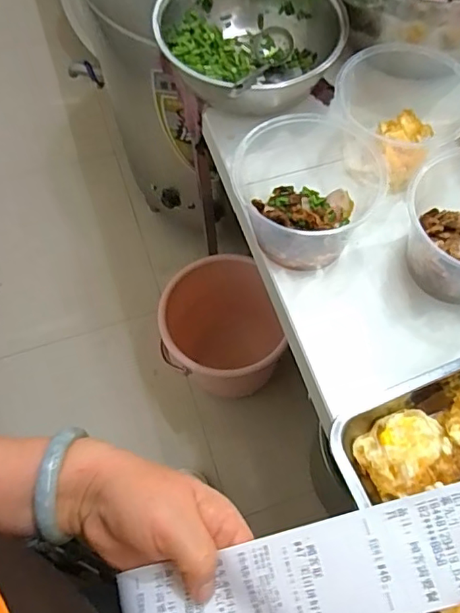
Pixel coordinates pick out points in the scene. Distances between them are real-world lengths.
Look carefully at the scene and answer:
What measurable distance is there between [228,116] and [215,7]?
0.617 ft

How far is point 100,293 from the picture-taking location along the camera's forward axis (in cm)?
159.5

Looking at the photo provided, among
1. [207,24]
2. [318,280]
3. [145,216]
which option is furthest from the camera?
[145,216]

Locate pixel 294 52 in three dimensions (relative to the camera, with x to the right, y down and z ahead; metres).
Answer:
(0.100, -0.378, 0.811)

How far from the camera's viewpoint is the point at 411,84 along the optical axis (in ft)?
2.640

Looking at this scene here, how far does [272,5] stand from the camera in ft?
2.701

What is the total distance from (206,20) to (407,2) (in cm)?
30.0

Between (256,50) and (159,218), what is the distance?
0.882m

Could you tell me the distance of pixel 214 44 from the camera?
2.672 ft

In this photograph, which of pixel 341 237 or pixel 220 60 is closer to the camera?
pixel 341 237

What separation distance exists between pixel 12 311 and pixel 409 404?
1.318m

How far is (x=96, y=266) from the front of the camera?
1.650m

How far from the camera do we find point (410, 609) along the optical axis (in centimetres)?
25.0

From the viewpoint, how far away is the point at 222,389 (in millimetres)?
1302

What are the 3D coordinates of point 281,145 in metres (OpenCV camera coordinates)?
(0.075, -0.225, 0.756)

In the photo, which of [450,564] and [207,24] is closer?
[450,564]

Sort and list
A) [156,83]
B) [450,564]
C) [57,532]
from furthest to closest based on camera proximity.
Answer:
1. [156,83]
2. [57,532]
3. [450,564]

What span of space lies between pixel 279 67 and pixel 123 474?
706mm

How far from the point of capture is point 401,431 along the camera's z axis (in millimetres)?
528

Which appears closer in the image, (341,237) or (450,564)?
(450,564)

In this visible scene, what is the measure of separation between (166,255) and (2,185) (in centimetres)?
69.7

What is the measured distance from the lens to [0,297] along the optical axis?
5.247ft

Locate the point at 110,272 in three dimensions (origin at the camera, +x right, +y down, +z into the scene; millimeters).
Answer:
(-354, -97, 1625)
